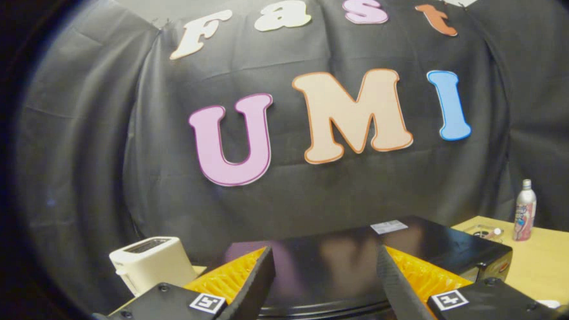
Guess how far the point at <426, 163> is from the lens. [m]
0.57 meters

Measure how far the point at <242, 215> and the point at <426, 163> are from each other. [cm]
63 centimeters

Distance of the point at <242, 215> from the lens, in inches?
25 inches

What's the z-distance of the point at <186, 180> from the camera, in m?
0.68 meters

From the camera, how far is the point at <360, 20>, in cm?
64 centimeters

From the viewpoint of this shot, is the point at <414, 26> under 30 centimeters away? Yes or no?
no

